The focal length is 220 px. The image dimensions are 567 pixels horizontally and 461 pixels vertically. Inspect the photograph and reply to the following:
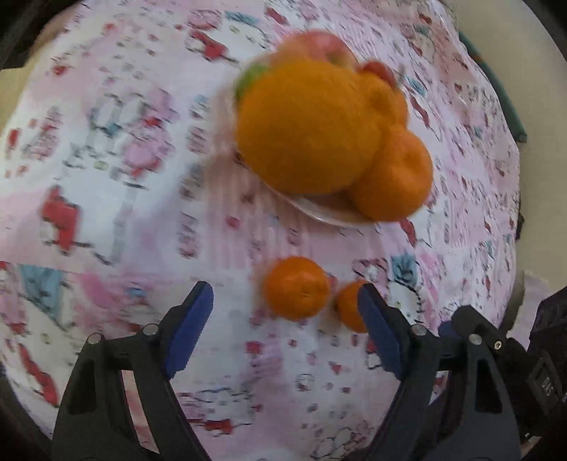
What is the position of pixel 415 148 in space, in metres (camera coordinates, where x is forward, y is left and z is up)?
(0.134, -0.097, 0.059)

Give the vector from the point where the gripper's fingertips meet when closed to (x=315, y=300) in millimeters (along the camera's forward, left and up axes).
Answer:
(4, -20, -13)

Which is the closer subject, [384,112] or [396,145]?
[384,112]

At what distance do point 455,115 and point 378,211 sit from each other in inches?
21.05

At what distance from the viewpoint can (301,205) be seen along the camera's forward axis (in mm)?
150

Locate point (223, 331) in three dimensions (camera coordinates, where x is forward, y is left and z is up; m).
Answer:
(0.133, 0.042, -0.071)

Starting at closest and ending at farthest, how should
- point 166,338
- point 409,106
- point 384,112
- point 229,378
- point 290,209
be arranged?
point 166,338
point 384,112
point 229,378
point 290,209
point 409,106

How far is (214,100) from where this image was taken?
0.507 ft

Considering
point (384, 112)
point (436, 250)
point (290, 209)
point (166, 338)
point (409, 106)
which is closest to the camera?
point (166, 338)

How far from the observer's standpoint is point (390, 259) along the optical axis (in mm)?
207

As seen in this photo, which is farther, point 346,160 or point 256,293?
point 256,293

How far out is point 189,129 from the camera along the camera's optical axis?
14.2 centimetres

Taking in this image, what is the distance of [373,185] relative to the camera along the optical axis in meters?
0.138

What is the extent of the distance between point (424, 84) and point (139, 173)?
540mm

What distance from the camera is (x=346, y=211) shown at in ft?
0.553

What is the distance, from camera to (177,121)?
0.138 meters

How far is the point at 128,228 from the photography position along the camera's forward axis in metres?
0.108

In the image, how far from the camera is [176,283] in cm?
12.6

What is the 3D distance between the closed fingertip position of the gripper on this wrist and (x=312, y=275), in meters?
0.019

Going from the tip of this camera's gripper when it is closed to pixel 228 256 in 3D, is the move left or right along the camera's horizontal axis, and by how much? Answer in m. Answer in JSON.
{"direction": "left", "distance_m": 0.038}

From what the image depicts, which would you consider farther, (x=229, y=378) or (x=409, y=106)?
(x=409, y=106)

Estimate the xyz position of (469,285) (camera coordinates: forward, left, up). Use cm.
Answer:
(26.1, -31.1, -9.8)

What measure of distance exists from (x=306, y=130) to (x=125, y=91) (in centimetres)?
16.3

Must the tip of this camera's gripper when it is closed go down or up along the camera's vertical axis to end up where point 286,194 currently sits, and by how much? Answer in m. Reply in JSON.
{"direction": "up", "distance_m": 0.057}

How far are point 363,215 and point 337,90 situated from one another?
108mm

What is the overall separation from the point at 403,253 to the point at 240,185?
0.604 feet

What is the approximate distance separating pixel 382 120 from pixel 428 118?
30.8 cm
